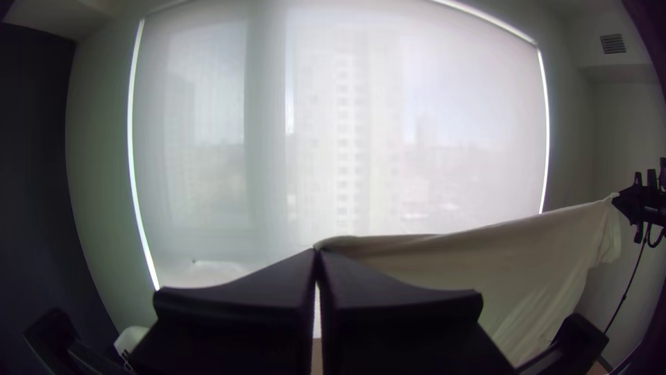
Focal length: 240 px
Question: Are the camera and the surface at x=208, y=205 separated by more than 500 mm?
Answer: Yes.

Question: Find the depth of the surface at x=218, y=89.
Answer: Roughly 742 mm.

Question: Determine the distance from the surface at x=208, y=205 to the surface at x=462, y=10.
Answer: Roughly 1321 mm.

